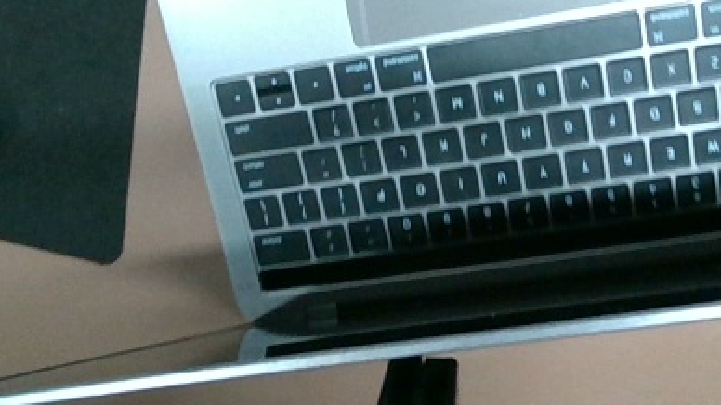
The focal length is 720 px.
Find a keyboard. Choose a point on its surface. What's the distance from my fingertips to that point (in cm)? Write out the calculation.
Where the fingertips would meet: pixel (423, 400), depth ~ 16.4 cm
Keyboard: pixel (675, 119), depth ~ 31.3 cm
Ahead = object depth - fingertip depth = 31.3 - 16.4 = 14.9 cm
Right of the fingertips ~ 10.0 cm
Down from the fingertips ~ -6.6 cm
Total distance = sqrt(ahead**2 + right**2 + down**2) = sqrt(14.9**2 + 10.0**2 + (-6.6)**2) = 19.1 cm
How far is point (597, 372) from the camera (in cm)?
34.7
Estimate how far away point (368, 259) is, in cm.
33.8
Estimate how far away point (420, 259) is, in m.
0.336
